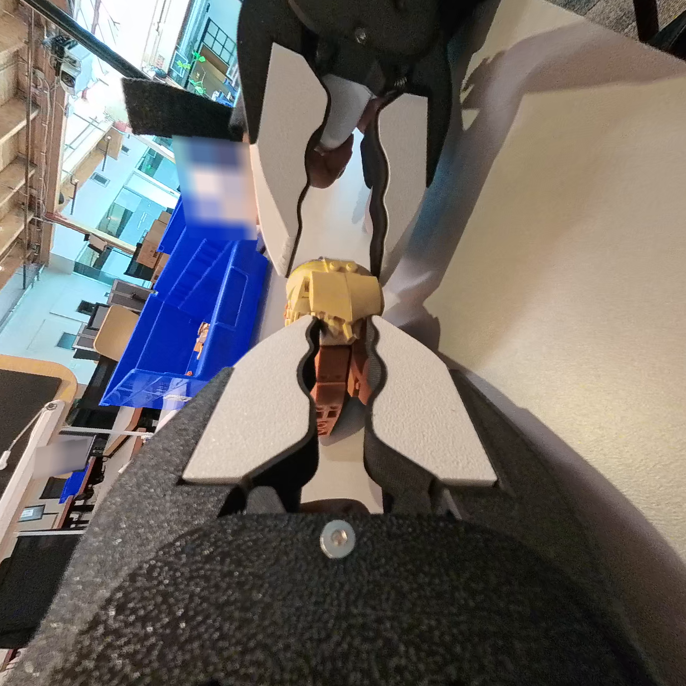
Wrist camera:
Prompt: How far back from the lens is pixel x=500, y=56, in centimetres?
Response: 18.6 cm.

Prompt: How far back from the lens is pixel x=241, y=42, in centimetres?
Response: 11.5 cm.

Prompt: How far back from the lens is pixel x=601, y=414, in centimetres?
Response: 9.4 cm.

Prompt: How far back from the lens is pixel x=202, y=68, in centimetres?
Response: 497.7 cm.

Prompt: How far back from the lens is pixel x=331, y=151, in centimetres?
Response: 17.9 cm.

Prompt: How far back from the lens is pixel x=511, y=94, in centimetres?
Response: 16.8 cm.

